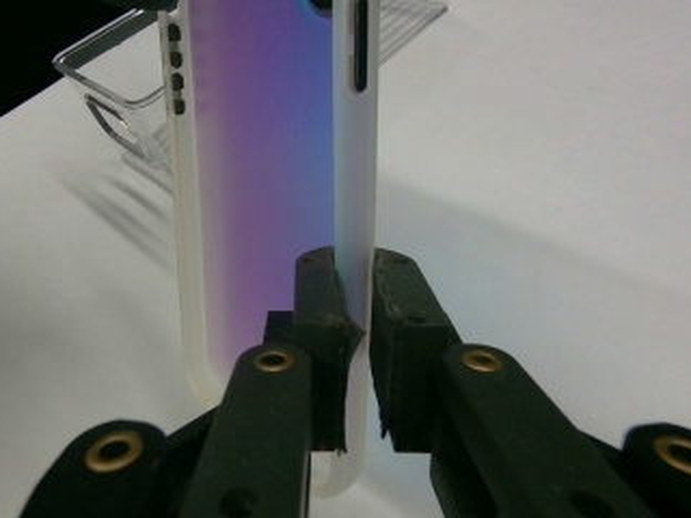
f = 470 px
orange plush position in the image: No orange plush visible
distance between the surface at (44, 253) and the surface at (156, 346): 11.2 cm
